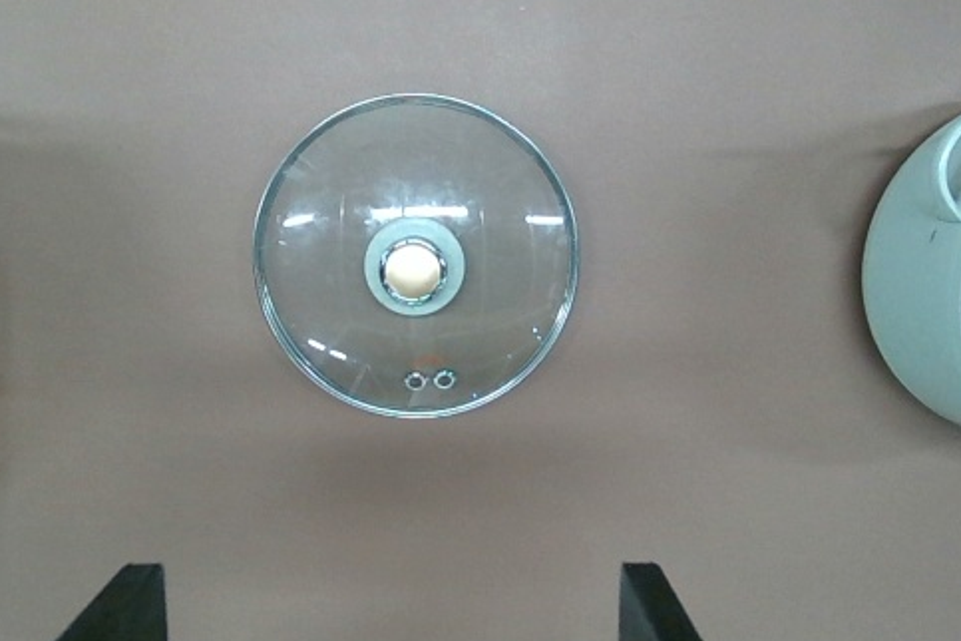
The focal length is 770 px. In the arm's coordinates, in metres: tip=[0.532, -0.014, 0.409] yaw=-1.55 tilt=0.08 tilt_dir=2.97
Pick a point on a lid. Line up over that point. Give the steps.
Lid: pixel (414, 259)
Spot straight below the gripper: (437, 290)
Gap right in the image: about -0.015 m
Gap up in the image: about 0.021 m
Image right, in the arm's axes = (cos(yaw), sin(yaw)) = (cos(-1.55), sin(-1.55)) = (0.021, -1.000)
Image up, in the arm's axes = (-sin(yaw), cos(yaw)) = (1.000, 0.021)
Move = gap right * image right + gap up * image up = -0.015 * (0.021, -1.000) + 0.021 * (1.000, 0.021) = (0.021, 0.015) m
New position = tip + move = (0.532, -0.014) + (0.021, 0.015) = (0.553, 0.001) m
Distance to move = sqrt(0.021^2 + 0.015^2) = 0.026 m
Lined up to begin with (within 0.02 m)? 0.026 >= 0.02, so no
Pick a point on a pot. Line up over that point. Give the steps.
Pot: pixel (944, 283)
Spot straight below the gripper: (437, 290)
Gap right in the image: about 0.305 m
Gap up in the image: about 0.008 m
Image right, in the arm's axes = (cos(yaw), sin(yaw)) = (cos(-1.55), sin(-1.55)) = (0.021, -1.000)
Image up, in the arm's axes = (-sin(yaw), cos(yaw)) = (1.000, 0.021)
Move = gap right * image right + gap up * image up = 0.305 * (0.021, -1.000) + 0.008 * (1.000, 0.021) = (0.014, -0.305) m
New position = tip + move = (0.532, -0.014) + (0.014, -0.305) = (0.546, -0.319) m
Distance to move = sqrt(0.014^2 + (-0.305)^2) = 0.305 m
Lined up to begin with (within 0.02 m)? 0.305 >= 0.02, so no
